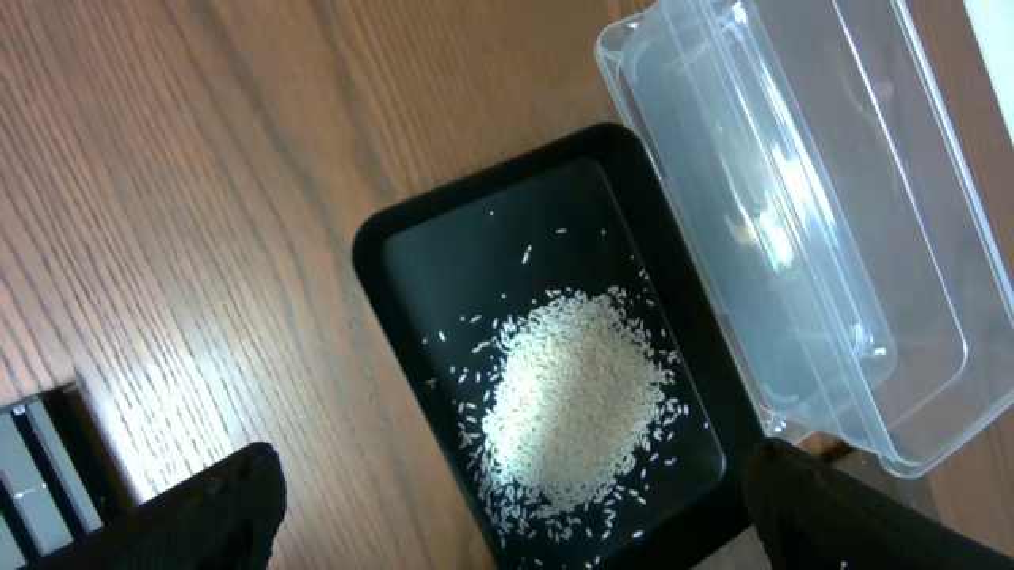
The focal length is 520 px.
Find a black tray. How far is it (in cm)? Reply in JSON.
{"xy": [438, 250], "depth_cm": 31.1}
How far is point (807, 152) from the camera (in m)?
0.373
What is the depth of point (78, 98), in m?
0.265
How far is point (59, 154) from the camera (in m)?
0.262
